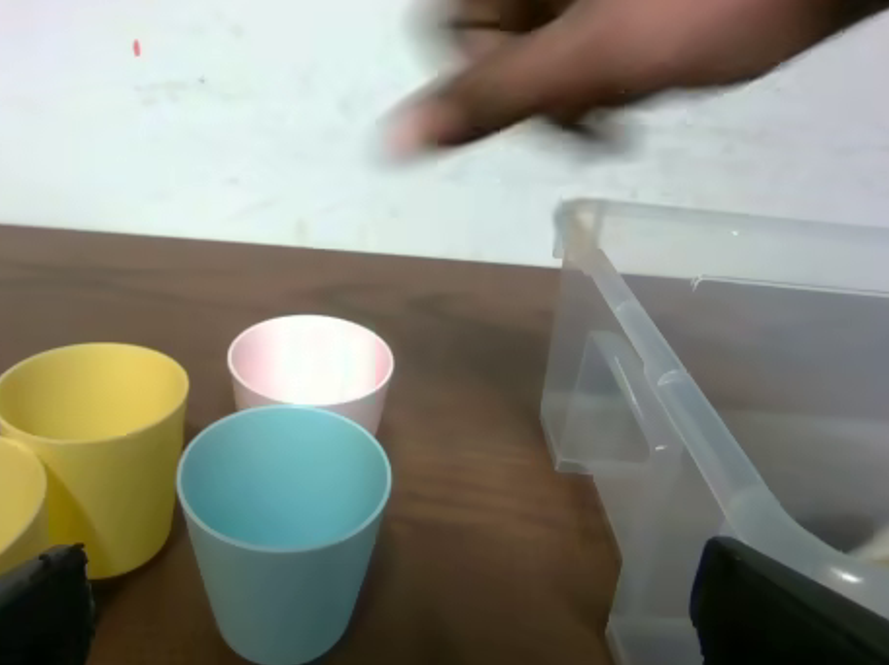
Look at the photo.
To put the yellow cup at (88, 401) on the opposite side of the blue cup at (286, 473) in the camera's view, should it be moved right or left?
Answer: right
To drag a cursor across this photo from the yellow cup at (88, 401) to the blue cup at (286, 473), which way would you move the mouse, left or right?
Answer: right
